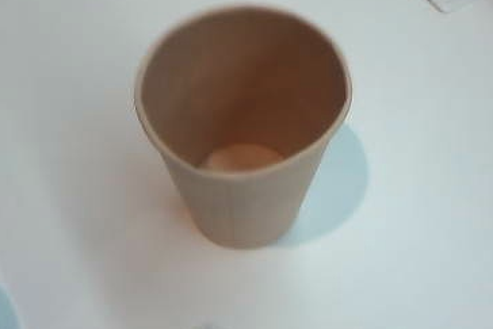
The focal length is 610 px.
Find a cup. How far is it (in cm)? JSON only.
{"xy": [245, 91], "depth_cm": 26.6}
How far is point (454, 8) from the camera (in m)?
0.361
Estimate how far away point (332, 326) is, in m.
0.253
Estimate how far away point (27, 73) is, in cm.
32.8
